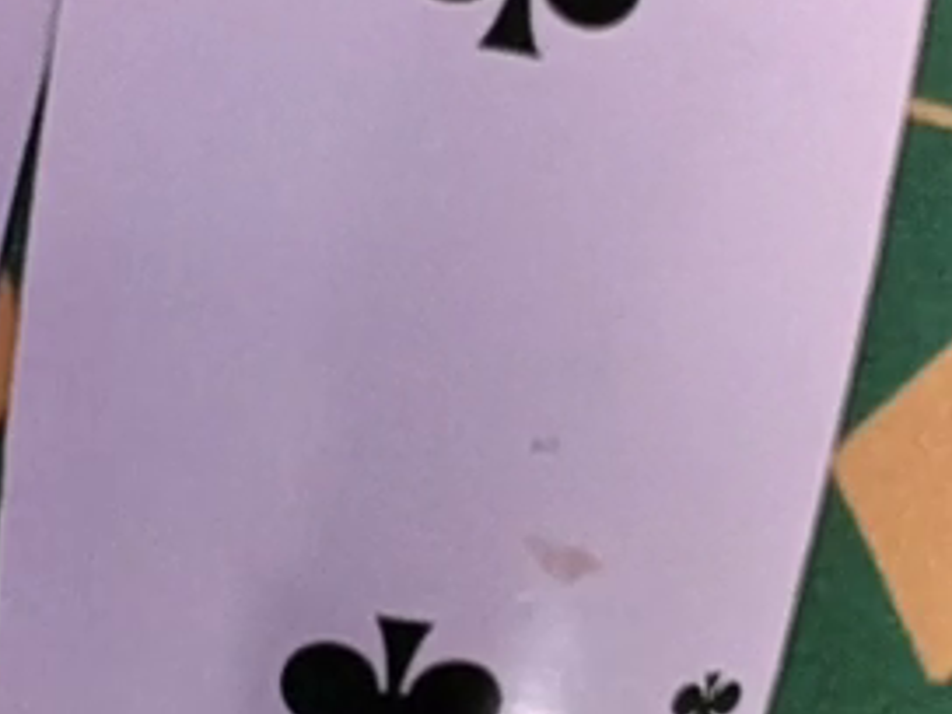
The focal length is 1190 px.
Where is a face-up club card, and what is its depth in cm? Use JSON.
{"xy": [491, 22], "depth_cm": 7.4}
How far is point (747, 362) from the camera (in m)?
0.083
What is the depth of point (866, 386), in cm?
8.7
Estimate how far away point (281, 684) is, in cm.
8.1
